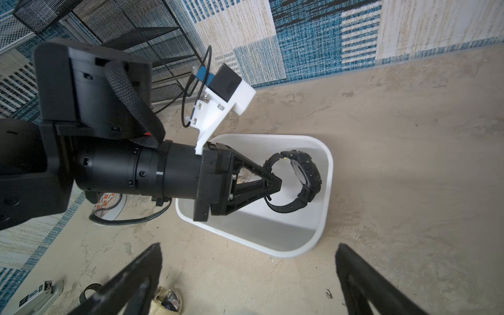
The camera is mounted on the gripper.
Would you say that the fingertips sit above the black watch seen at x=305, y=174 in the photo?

no

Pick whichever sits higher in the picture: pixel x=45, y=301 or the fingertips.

the fingertips

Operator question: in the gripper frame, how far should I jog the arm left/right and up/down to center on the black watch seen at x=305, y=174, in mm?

70 right; 31 down

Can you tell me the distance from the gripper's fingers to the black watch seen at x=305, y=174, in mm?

148

